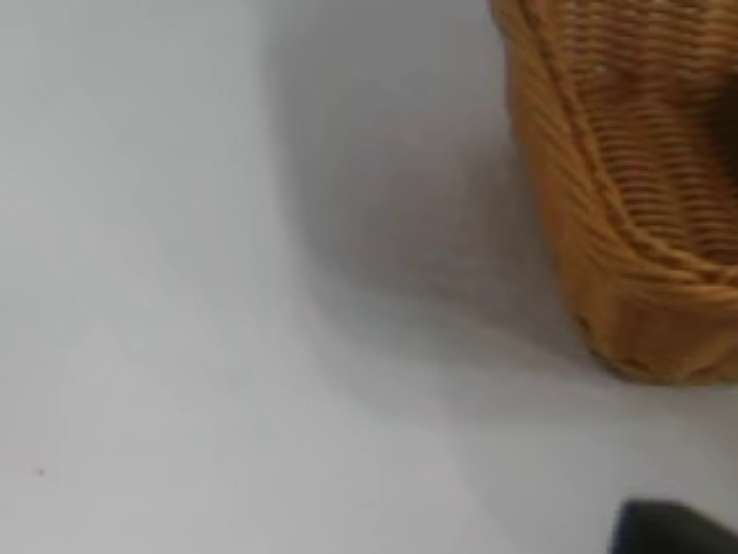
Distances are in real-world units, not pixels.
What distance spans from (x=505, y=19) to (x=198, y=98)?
0.13 metres

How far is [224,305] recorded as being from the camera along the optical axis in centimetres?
46.2

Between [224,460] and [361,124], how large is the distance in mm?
167

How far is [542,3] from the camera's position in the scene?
470mm

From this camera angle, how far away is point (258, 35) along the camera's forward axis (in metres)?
0.56

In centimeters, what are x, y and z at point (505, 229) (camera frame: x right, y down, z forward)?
(4.9, -1.7, 50.7)

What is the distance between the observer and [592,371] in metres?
0.47

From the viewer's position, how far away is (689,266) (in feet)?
1.27

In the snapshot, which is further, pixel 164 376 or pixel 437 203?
pixel 437 203

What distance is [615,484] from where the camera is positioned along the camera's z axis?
17.26 inches

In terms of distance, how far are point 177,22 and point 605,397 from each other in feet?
0.77

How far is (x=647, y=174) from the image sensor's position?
1.698 ft

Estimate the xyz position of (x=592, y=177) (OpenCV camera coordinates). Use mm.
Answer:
(65, -29, 416)

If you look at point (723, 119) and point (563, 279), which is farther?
point (723, 119)

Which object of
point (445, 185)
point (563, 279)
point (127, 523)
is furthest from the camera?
point (445, 185)

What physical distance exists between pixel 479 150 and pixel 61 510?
223mm

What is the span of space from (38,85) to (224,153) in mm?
80

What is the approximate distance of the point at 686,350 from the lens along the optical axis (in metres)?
0.42

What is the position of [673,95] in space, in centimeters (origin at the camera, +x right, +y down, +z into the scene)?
(11.7, -7.0, 55.2)

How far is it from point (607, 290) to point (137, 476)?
0.495ft

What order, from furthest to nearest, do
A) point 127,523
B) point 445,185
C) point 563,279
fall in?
point 445,185, point 563,279, point 127,523

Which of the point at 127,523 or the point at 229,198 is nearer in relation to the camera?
the point at 127,523

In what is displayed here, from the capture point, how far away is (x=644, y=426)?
0.46m
